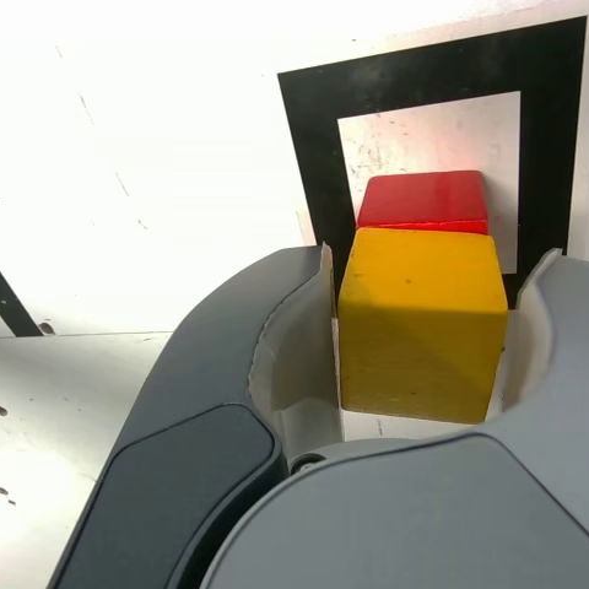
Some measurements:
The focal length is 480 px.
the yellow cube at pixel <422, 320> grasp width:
3.9cm
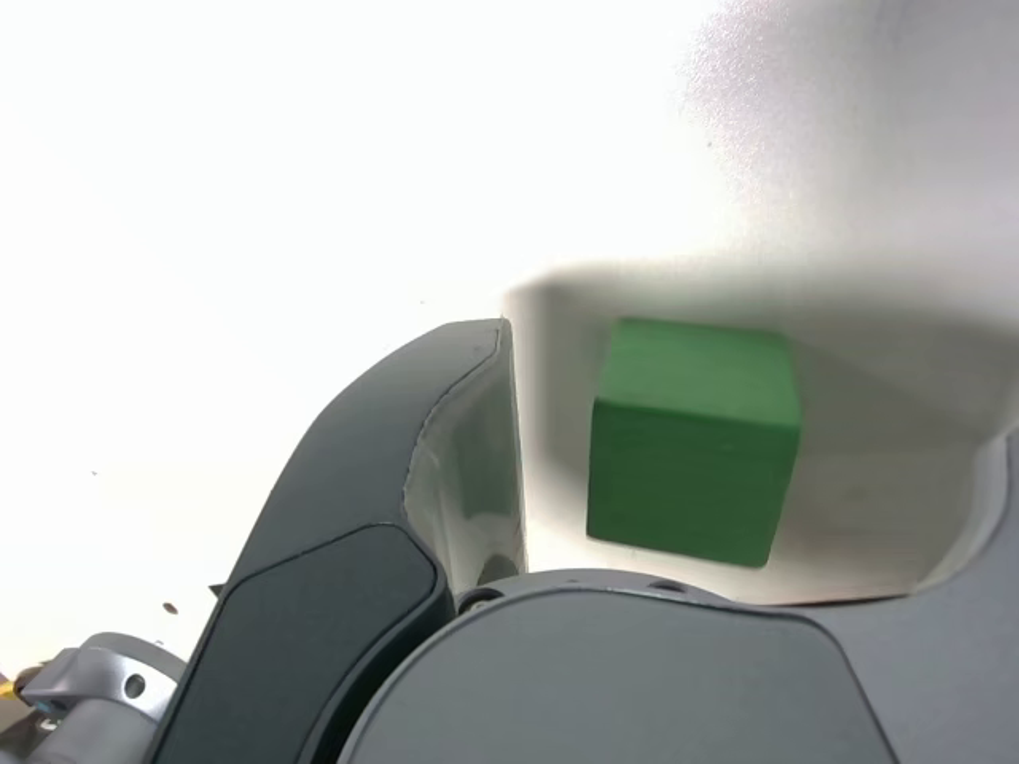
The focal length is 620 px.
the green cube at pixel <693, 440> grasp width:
3.9cm
